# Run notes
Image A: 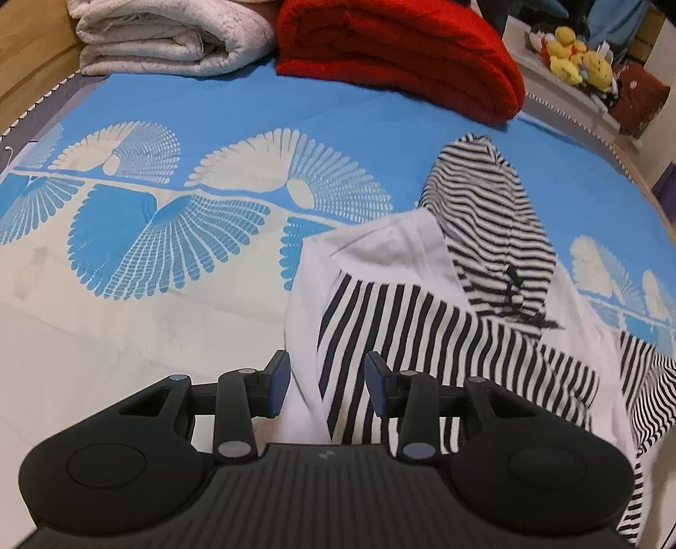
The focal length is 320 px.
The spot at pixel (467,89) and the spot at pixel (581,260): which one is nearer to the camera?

the spot at pixel (581,260)

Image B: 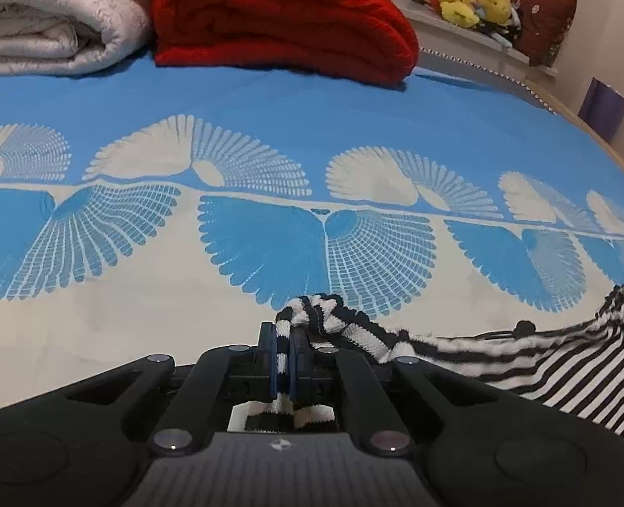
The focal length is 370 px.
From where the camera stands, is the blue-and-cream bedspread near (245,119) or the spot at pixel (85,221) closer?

the spot at pixel (85,221)

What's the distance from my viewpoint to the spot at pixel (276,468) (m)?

0.054 meters

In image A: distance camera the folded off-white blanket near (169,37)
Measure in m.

0.473 meters

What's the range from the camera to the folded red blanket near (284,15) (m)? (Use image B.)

0.598 meters

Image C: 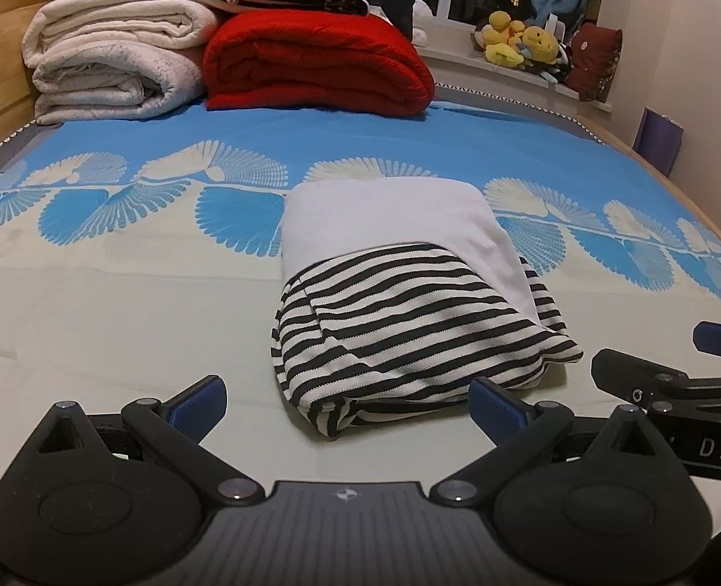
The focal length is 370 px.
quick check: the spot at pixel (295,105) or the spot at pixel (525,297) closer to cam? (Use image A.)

the spot at pixel (525,297)

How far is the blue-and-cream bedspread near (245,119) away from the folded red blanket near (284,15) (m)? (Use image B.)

0.265 meters

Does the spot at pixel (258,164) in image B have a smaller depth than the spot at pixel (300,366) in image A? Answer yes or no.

no

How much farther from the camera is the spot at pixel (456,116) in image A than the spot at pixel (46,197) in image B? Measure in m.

0.271 meters

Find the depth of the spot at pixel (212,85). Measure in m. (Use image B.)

0.600 meters

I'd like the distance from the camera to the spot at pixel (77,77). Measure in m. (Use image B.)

0.550 meters

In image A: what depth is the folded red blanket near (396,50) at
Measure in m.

0.497 meters

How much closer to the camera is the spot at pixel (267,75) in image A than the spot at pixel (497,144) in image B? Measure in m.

0.143 meters

